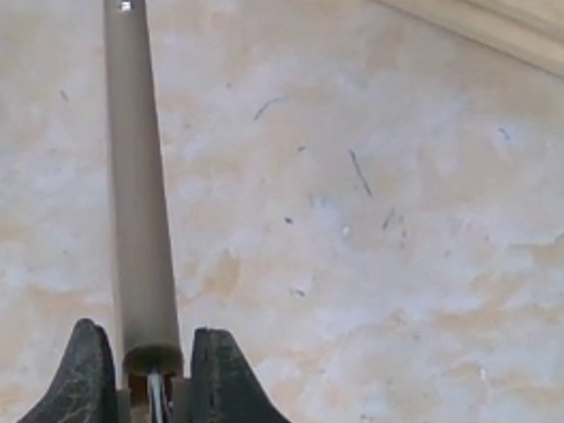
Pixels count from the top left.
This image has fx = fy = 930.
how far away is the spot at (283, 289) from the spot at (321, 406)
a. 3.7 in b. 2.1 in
b
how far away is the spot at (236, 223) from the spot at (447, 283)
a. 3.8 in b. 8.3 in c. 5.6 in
a
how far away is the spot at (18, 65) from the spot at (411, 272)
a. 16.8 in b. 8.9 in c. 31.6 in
b
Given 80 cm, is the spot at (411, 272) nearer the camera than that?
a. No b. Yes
b
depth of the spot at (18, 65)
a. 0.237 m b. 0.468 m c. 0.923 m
b
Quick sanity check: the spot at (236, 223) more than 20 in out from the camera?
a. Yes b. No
b
